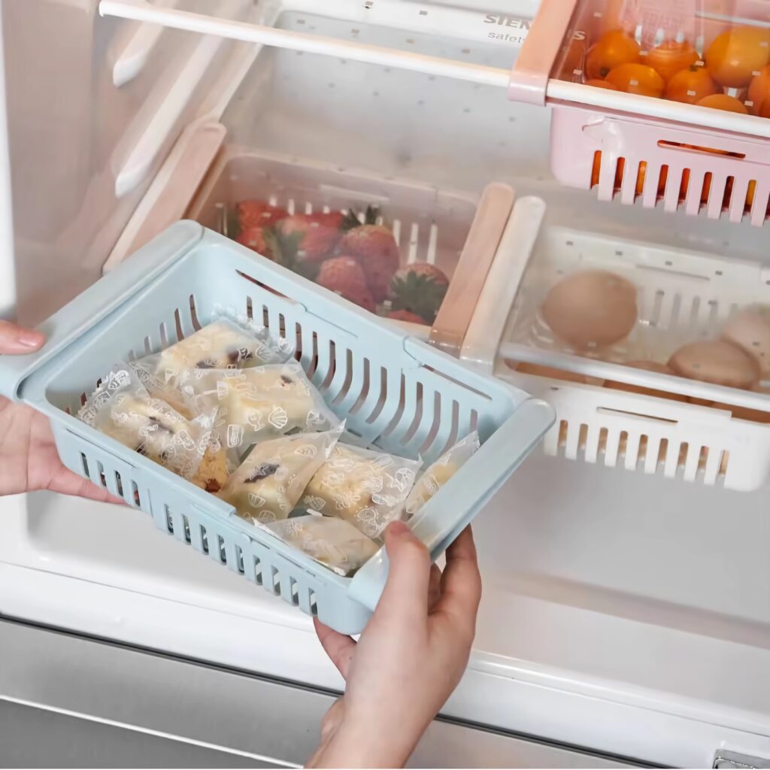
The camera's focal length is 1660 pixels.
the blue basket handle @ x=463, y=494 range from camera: 27.4 inches
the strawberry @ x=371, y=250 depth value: 35.6 inches
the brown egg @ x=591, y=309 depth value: 34.6 inches
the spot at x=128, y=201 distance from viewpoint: 34.6 inches
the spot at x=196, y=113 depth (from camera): 37.1 inches
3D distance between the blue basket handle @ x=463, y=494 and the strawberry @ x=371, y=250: 9.5 inches
